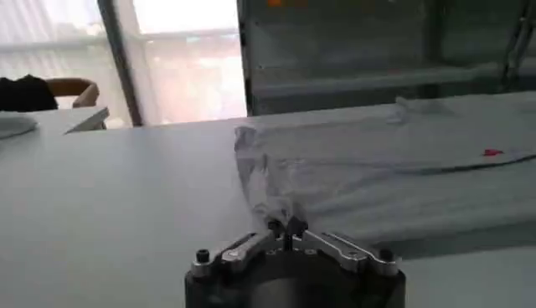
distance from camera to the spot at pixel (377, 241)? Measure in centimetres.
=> approx. 20.8 centimetres
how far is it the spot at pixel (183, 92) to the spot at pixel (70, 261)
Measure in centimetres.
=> approx. 152.3 centimetres
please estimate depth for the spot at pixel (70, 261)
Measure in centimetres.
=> approx. 22.4 centimetres
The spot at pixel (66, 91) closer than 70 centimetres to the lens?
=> no
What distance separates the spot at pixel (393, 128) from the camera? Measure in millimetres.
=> approx. 419 millimetres
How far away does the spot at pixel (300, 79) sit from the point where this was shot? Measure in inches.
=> approx. 44.0 inches
